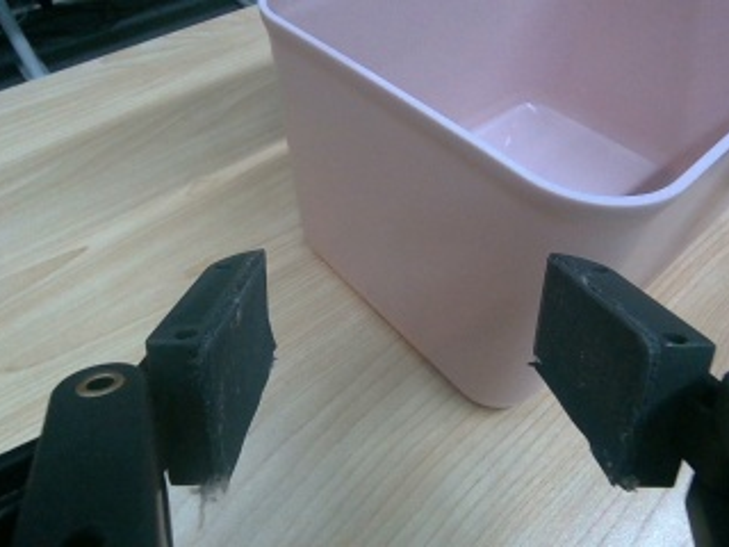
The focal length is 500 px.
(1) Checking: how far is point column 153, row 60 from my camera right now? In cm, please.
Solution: 40 cm
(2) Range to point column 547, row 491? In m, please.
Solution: 0.19 m
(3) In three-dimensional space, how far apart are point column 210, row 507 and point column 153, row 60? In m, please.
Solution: 0.35 m
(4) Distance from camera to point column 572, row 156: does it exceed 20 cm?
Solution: Yep
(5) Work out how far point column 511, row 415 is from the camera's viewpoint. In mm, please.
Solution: 211 mm
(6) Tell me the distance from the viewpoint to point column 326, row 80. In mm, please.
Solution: 163 mm
